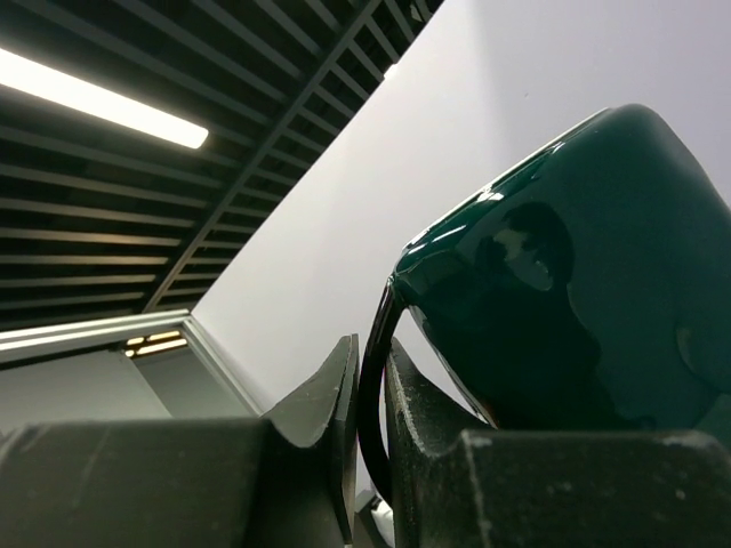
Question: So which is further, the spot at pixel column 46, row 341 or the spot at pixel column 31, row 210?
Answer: The spot at pixel column 31, row 210

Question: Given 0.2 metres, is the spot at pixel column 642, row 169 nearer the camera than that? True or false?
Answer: True

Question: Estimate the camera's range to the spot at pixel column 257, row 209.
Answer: 3.03 metres

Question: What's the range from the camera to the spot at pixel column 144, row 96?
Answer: 1.92 metres

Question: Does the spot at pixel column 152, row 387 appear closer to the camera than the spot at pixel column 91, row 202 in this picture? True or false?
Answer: False

